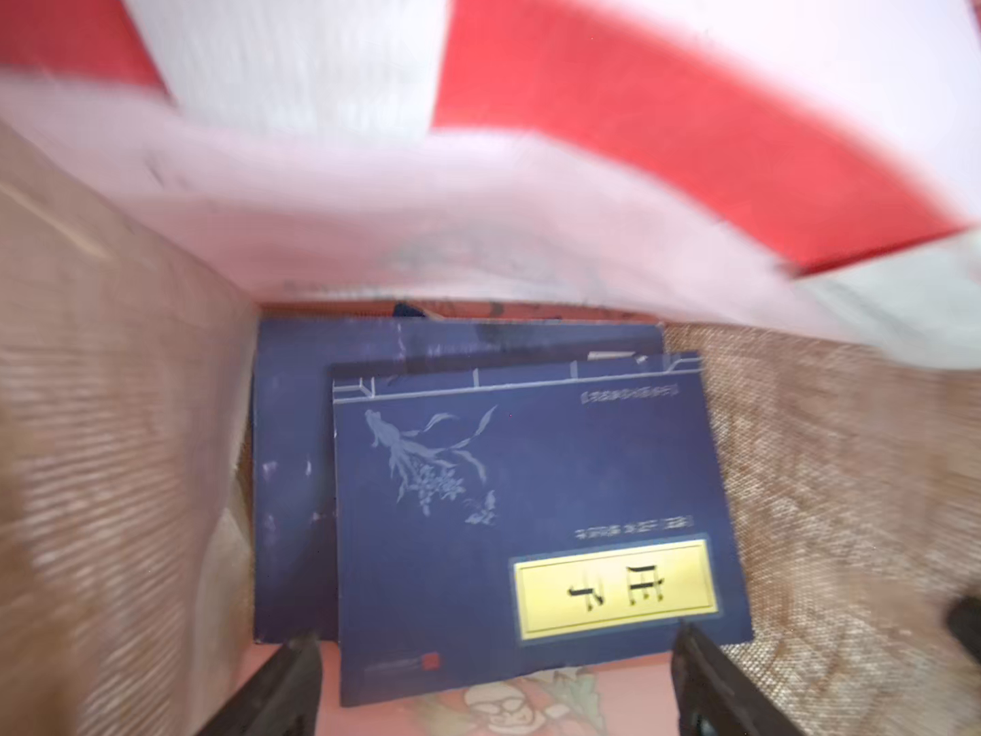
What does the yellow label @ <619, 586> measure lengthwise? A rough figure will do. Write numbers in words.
Nine centimetres.
